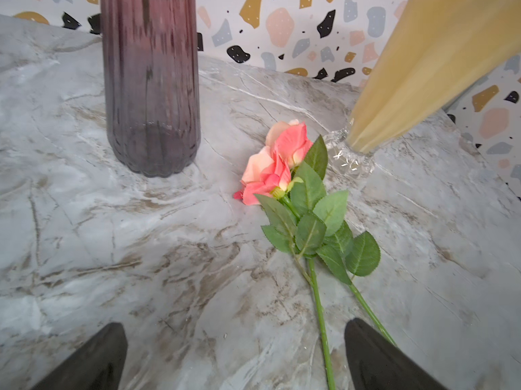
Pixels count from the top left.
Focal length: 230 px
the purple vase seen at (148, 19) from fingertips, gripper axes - left 6.1 centimetres, then up 12.3 centimetres, then forward 13.7 centimetres
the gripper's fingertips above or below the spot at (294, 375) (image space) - above
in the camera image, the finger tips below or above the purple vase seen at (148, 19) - below
